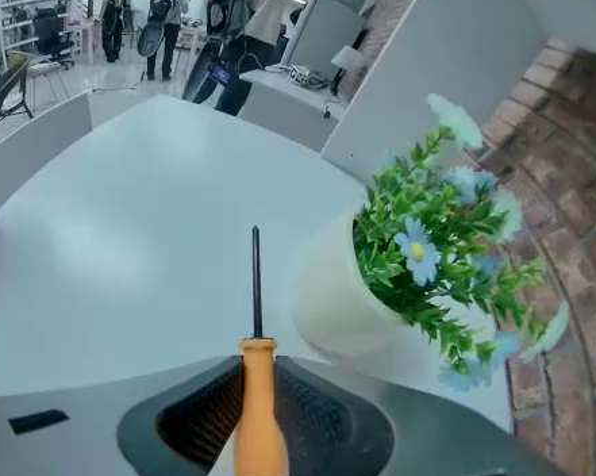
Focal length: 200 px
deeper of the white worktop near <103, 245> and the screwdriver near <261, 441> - The white worktop.
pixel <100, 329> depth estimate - 0.095m.
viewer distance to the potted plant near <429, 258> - 0.114m.
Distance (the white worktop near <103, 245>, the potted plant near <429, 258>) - 0.244m.
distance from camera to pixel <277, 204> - 0.264m.
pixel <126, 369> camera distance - 0.091m.
